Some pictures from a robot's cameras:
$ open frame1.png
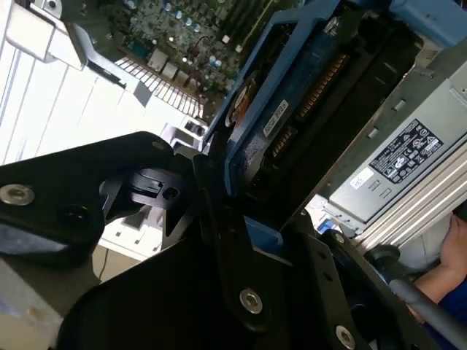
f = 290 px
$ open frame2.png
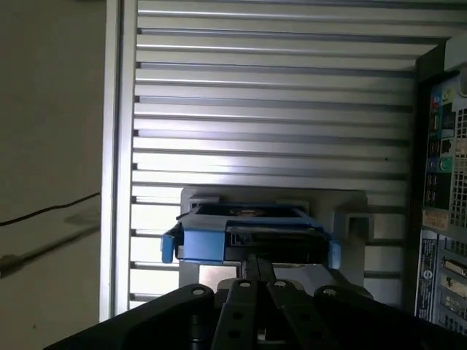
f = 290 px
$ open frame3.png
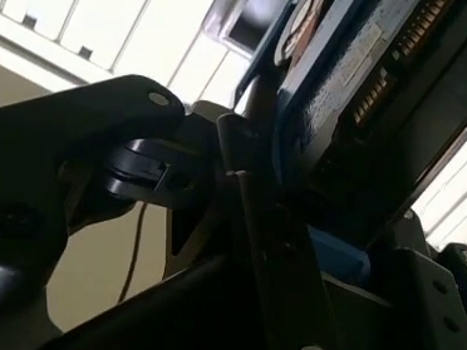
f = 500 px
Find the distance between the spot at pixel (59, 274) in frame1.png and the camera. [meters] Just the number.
0.066
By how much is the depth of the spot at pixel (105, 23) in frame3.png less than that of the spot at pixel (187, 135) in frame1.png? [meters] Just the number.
0.099
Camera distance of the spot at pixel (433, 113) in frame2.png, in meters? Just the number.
0.300
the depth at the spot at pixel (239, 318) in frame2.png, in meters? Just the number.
0.095
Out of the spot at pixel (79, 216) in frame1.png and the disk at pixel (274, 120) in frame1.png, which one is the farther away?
disk at pixel (274, 120) in frame1.png
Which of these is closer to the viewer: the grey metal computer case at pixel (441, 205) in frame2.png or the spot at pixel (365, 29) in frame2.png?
grey metal computer case at pixel (441, 205) in frame2.png
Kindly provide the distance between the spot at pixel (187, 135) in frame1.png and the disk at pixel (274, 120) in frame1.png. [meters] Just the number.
0.344
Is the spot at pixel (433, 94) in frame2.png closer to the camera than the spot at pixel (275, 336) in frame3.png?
no
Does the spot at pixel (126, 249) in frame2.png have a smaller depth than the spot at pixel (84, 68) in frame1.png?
no
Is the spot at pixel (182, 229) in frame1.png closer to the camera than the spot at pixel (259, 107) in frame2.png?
yes
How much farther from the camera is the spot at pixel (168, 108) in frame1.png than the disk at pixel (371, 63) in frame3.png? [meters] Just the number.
0.168
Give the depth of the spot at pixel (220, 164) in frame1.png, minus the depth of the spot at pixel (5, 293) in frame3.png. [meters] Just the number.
0.062
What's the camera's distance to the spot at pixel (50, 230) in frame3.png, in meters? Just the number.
0.076
